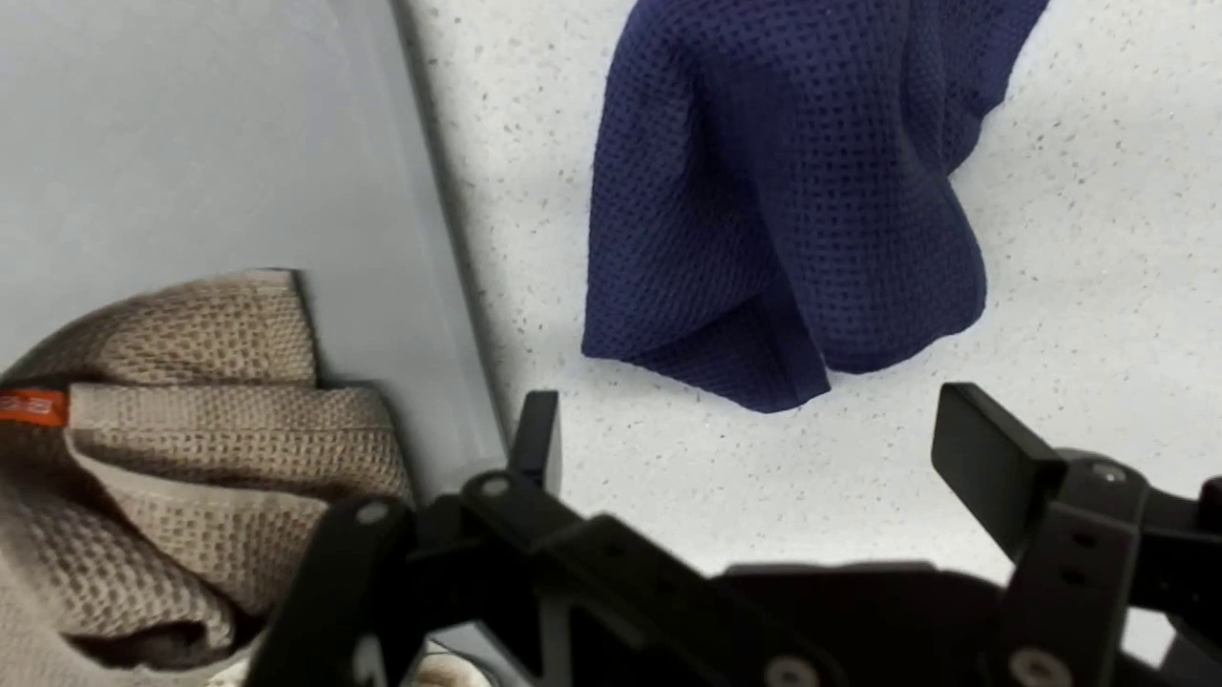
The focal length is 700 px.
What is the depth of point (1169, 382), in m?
0.364
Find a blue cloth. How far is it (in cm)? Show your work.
Pixel: (787, 265)
Edge pixels: (594, 185), (960, 209)
Size in the image = sqrt((960 - 594)^2 + (209 - 185)^2) = 367 px
Real size: about 12.8 cm
Distance from the camera = focal length * real size / size in the image = 700 * 12.8 / 367 = 24.4 cm
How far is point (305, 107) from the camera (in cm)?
23.9
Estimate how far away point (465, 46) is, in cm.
24.1
